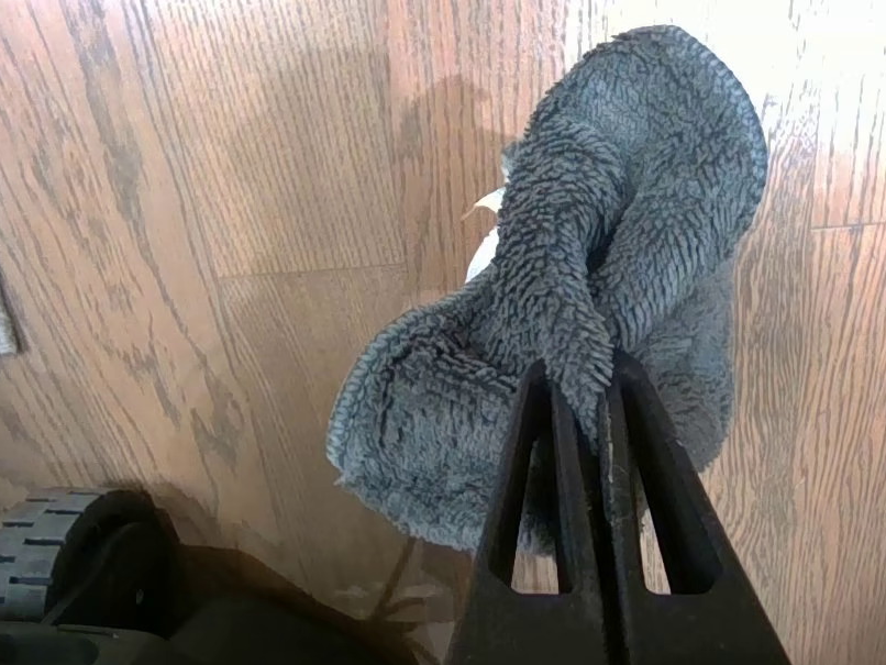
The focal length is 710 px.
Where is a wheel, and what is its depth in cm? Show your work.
Pixel: (52, 531)
Opposite edges: (14, 507), (77, 580)
Size in pixels = √((77 − 14)² + (580 − 507)²) = 96 px
Physical size ≈ 6.2 cm
Depth = focal length × physical size / size in pixels = 710 × 6.2 / 96 = 45.9 cm
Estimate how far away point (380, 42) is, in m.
0.408
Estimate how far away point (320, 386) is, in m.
0.496
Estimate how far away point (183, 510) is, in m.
0.544
